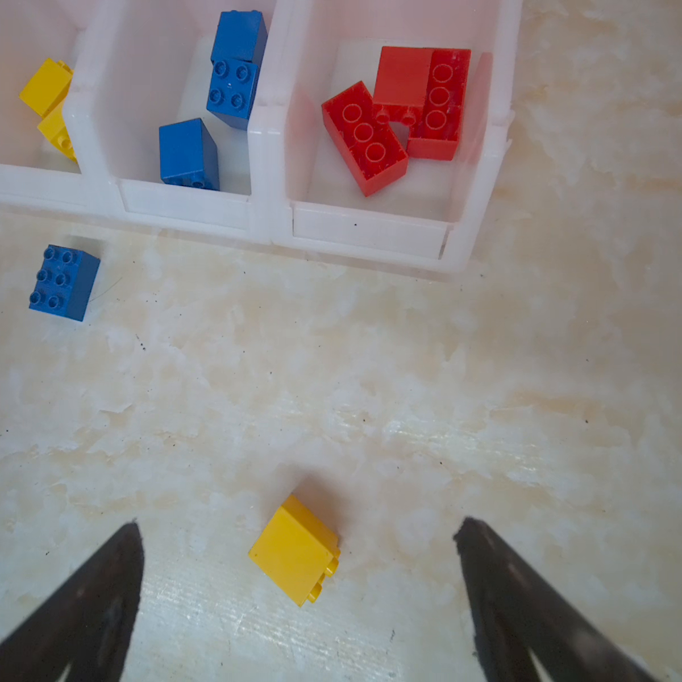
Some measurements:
- To bring the yellow square brick at (51, 126) to the red lego at (377, 159), should the robot move it toward the left or the right side of the image?
= right
- Which vertical direction in the frame moves the gripper toward the yellow square brick at (51, 126)?
= up
